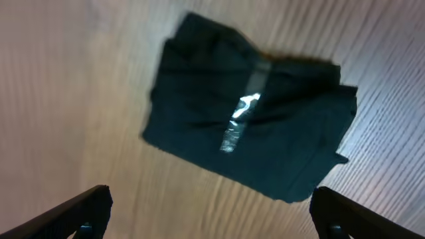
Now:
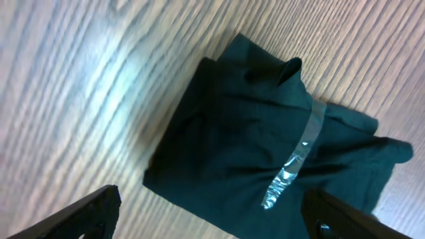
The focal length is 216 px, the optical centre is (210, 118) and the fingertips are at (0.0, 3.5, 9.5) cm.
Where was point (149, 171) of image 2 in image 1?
[142, 128]
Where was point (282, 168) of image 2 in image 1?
[230, 121]
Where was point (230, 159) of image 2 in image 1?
[187, 118]
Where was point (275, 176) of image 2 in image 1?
[227, 127]
